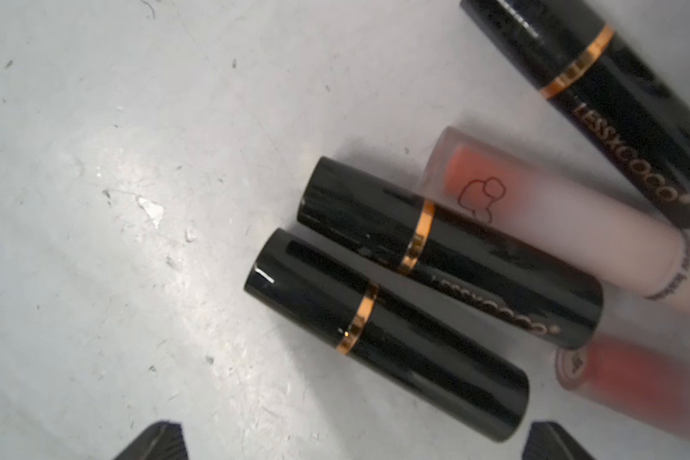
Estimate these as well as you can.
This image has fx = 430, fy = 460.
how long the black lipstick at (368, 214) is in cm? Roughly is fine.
Around 8 centimeters
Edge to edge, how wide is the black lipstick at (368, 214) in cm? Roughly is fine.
Around 2 centimeters
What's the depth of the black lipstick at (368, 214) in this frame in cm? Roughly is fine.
Around 11 centimeters
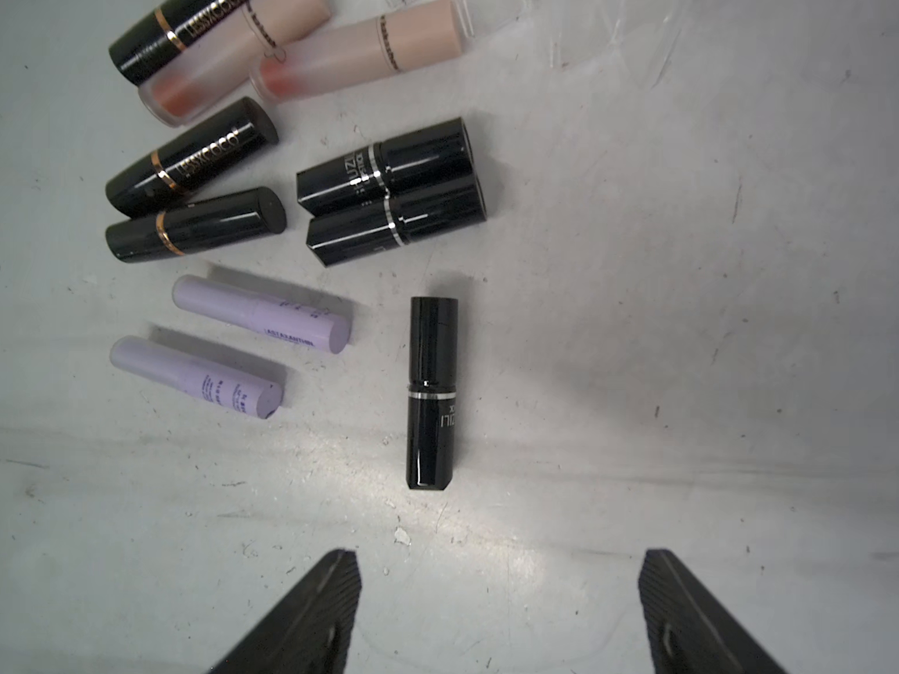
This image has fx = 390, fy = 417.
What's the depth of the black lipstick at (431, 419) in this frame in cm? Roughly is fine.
Around 16 centimeters
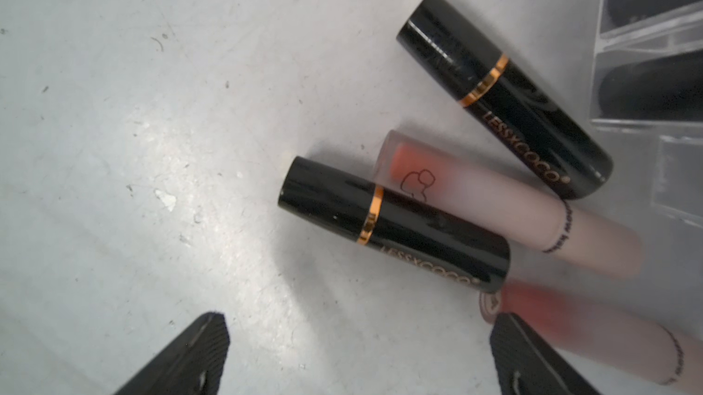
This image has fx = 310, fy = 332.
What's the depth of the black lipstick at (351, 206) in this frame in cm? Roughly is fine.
Around 10 centimeters
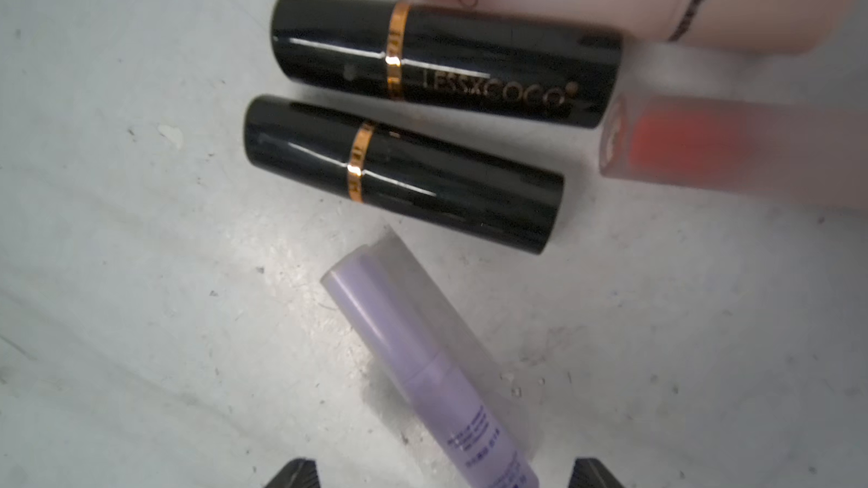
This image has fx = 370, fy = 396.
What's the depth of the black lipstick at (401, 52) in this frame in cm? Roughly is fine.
Around 8 centimeters
